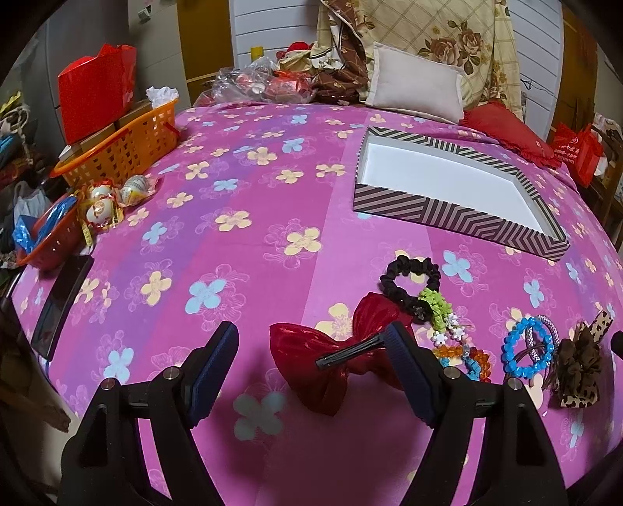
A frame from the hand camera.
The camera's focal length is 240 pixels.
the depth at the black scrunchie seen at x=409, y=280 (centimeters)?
Approx. 20.3 cm.
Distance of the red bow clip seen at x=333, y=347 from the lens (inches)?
Approx. 6.1 in.
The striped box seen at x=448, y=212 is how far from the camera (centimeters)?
Approx. 22.6 cm.
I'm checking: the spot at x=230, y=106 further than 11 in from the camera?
Yep.
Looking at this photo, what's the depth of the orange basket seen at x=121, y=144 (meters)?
Approx. 0.296 m.
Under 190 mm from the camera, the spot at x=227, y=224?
Nope.
